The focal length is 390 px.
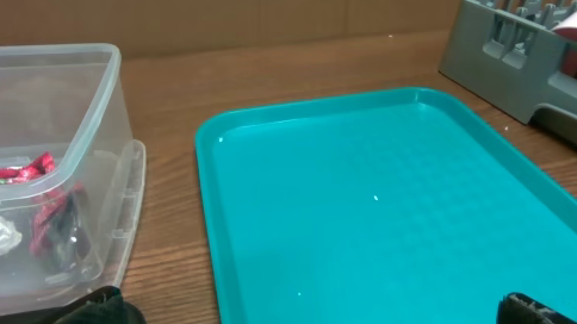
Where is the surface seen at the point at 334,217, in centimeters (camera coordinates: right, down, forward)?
(3.8, 4.6, 31.8)

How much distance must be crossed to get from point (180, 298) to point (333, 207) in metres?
0.138

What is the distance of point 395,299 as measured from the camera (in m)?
0.258

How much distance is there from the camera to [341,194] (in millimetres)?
340

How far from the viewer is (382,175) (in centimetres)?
36.0

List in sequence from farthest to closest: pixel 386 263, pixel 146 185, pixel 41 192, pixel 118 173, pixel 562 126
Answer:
pixel 562 126
pixel 146 185
pixel 118 173
pixel 386 263
pixel 41 192

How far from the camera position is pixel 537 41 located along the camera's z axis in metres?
0.410

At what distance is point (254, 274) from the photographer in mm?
276

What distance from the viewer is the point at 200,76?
0.526 metres

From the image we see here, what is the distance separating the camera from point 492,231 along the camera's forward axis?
304mm

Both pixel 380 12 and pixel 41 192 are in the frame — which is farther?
pixel 380 12

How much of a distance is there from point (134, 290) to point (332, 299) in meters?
0.136

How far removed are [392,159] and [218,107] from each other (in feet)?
0.696

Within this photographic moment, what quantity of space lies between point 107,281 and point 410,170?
26.8 cm

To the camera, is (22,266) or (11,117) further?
(11,117)

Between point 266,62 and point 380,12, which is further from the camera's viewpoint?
point 380,12

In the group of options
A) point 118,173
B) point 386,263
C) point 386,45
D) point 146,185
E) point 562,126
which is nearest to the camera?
point 386,263

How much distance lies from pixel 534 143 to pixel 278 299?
0.333 meters

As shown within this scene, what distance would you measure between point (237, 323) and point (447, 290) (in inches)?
5.70

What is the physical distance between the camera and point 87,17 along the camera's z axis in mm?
533

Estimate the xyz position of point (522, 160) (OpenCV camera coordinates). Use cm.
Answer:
(22.5, -0.2, 35.7)

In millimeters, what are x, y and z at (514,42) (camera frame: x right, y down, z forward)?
(271, -144, 449)

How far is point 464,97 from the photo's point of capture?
490 mm
